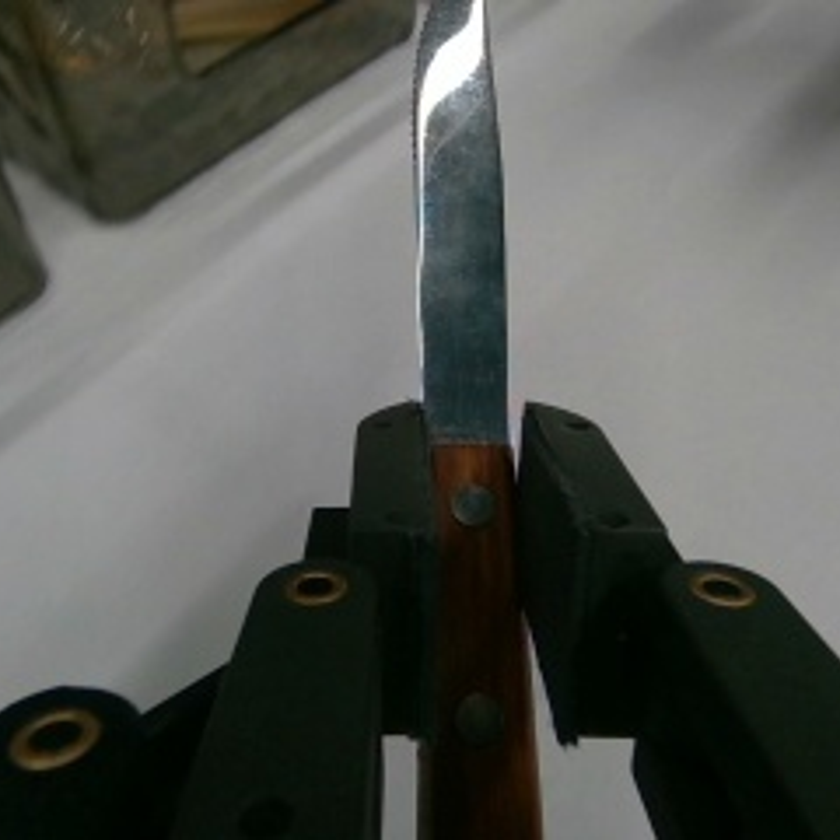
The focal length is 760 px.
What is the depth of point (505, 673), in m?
0.084
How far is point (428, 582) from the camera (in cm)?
7.5
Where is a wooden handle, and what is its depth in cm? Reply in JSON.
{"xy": [481, 778], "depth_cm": 7.9}
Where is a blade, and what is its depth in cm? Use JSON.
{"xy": [460, 183], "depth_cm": 10.4}
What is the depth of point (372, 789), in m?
0.050
